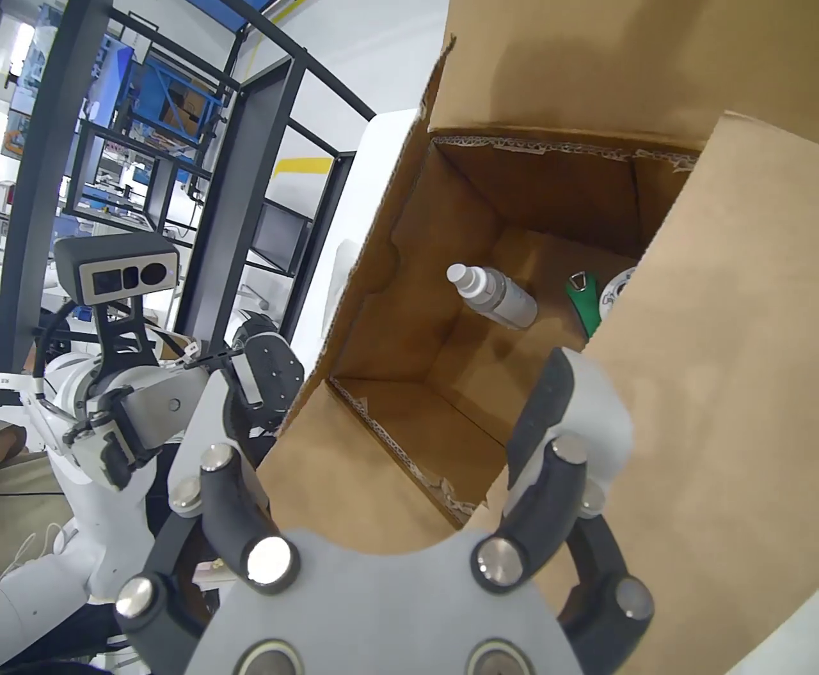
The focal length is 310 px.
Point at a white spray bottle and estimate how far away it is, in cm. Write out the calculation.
Location: (493, 298)
Edges: (477, 312), (505, 275)
Apparent size = sqrt((505 - 477)**2 + (312 - 275)**2) = 46 px
Physical size ~ 4.0 cm
Distance = focal length * physical size / apparent size = 310 * 4.0 / 46 = 27.0 cm
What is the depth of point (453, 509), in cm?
19.6
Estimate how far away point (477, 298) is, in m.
0.256
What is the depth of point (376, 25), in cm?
163.0
